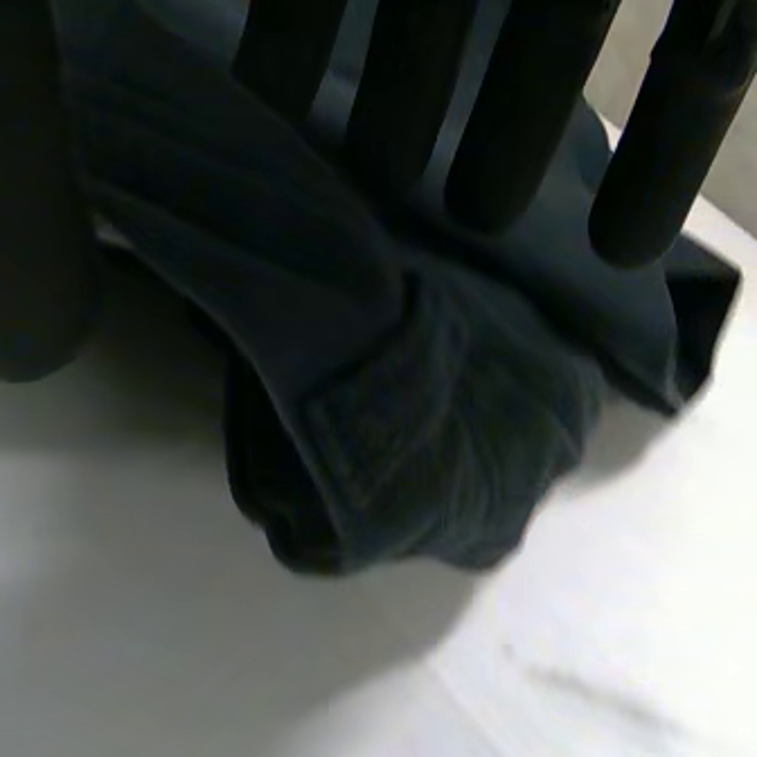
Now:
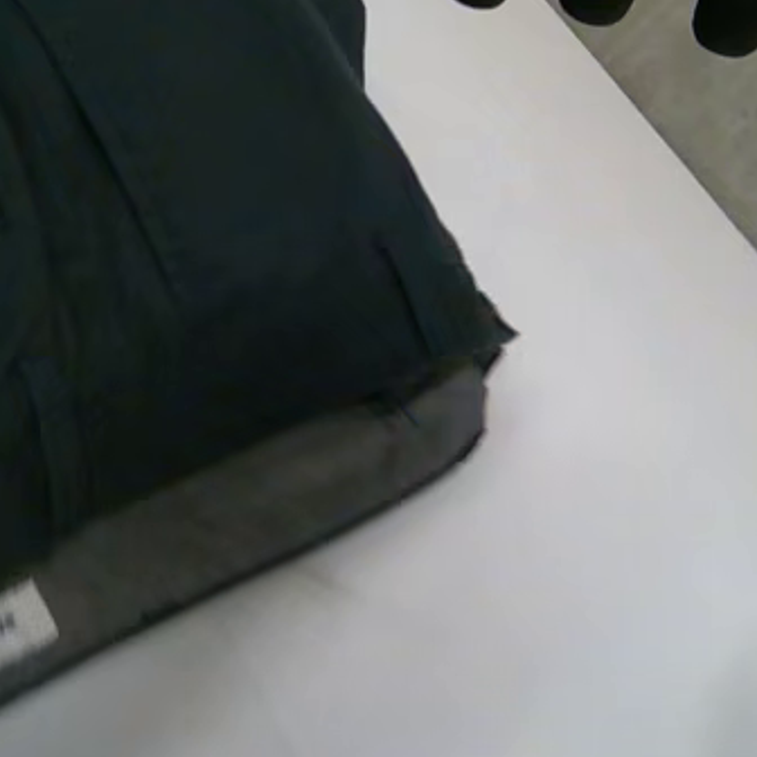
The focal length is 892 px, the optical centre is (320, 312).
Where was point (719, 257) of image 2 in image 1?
out of view
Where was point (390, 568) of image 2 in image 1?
[706, 681]
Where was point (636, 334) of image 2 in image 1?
out of view
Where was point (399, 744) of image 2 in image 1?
out of view
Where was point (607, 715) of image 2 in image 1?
out of view
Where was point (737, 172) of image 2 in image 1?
out of view
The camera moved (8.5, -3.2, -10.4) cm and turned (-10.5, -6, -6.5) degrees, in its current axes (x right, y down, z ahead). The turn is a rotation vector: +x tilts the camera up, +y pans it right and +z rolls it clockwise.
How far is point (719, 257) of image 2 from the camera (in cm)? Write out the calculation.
In image 1: out of view, so can't triangulate
Depth by eye ≈ 62.5 cm
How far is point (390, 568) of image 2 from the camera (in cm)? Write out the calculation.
In image 1: (706, 681)
Lens distortion: small
Without the rotation = (706, 681) rotated by (10.5, 6, 6.5) degrees = (759, 559)
Disparity in x = 759 - 390 = 369 px
Pixels from centre = 759 - 320 = 439 px
Depth = (focal length · move right - pixels from centre · move ahead) / disparity = (892 · 8.5 - 439 · (-10.4)) / 369 = (7582 - (-4565.6)) / 369 = 12147.6 / 369 = 32.9 cm
